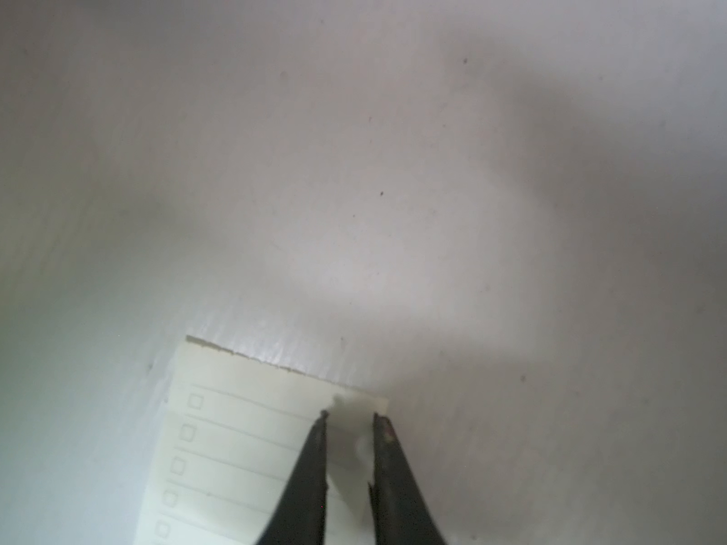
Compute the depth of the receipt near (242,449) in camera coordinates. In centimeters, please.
around 10 cm

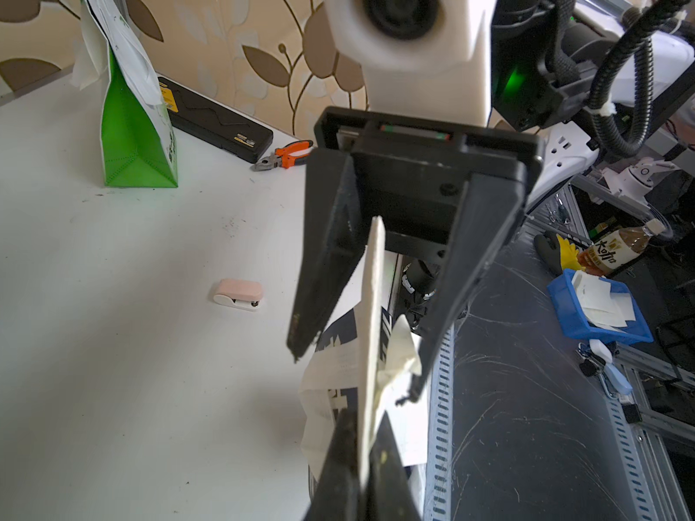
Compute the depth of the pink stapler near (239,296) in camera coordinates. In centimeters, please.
around 43 cm

